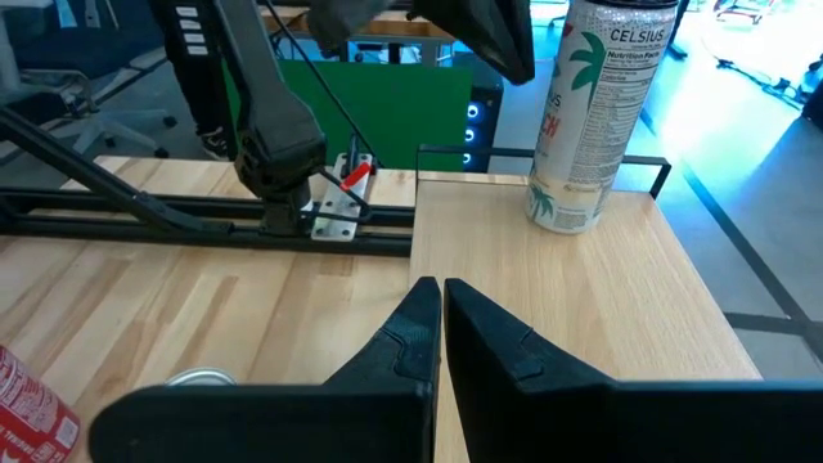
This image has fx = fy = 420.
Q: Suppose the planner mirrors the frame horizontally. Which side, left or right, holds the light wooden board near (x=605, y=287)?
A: left
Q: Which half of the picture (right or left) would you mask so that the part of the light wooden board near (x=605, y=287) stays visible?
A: left
